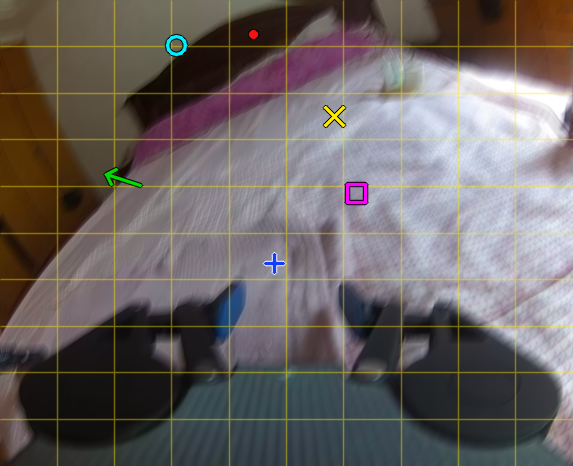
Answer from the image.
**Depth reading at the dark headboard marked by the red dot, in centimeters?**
~162.1 cm.

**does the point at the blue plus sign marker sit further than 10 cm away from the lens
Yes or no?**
Yes.

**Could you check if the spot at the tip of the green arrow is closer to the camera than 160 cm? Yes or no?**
No.

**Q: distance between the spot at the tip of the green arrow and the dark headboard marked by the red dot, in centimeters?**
~189.1 cm.

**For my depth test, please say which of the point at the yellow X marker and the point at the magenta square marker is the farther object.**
The point at the yellow X marker.

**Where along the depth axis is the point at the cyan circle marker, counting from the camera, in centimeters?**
~166.6 cm.

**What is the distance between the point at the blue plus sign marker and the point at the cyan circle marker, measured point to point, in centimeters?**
~221.9 cm.

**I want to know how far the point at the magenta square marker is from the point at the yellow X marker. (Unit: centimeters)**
~36.6 cm.

